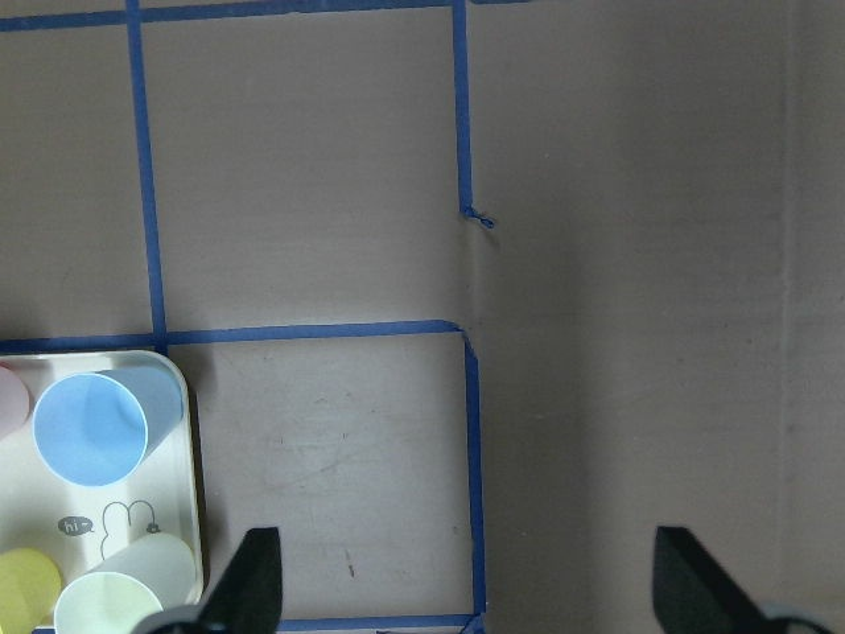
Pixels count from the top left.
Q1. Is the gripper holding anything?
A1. No, it's empty.

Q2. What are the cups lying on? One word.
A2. Tray

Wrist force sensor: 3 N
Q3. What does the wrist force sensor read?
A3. The wrist force sensor reads 3 N.

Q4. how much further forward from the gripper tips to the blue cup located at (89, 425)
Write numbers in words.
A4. twenty-eight centimetres

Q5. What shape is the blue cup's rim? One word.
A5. Round

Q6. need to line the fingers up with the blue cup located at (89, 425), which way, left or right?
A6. left

